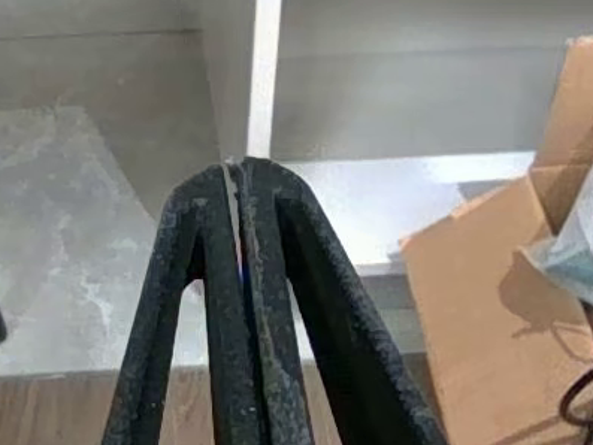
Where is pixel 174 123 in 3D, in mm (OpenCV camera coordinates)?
(-161, -127, 1225)

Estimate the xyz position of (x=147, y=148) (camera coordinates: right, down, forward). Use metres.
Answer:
(-0.190, -0.092, 1.187)

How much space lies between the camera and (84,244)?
1.06 meters

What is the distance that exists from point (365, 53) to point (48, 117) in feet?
1.35

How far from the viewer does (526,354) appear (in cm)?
73.5

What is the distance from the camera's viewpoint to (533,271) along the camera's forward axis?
0.78m

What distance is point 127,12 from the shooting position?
1406 mm

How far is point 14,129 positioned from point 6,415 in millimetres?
443

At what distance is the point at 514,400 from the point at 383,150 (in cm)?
37.3

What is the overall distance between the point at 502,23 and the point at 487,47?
33 mm

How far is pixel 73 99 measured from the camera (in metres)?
1.25

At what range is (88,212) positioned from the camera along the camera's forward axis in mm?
1095

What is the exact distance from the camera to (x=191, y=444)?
2.875 ft

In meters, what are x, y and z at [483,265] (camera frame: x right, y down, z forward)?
(0.146, 0.034, 0.807)

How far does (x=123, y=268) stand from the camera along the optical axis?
1.03 meters

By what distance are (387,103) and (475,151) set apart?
4.54 inches

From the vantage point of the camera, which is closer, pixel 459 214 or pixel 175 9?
pixel 459 214

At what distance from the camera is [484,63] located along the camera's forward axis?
3.746 ft

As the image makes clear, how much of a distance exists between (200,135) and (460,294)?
0.51 meters
